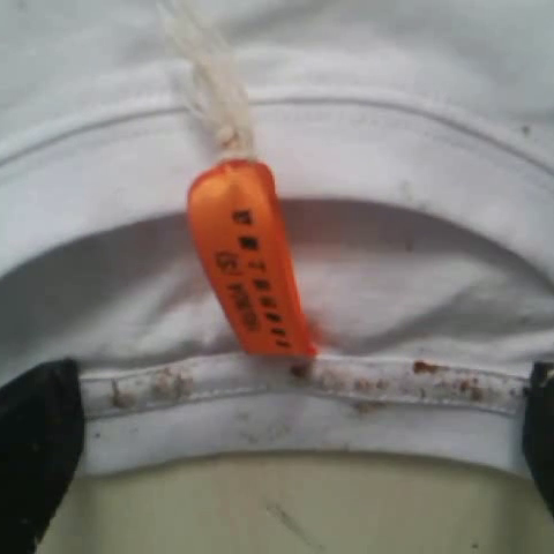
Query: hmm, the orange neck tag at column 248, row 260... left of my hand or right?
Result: Easy: left.
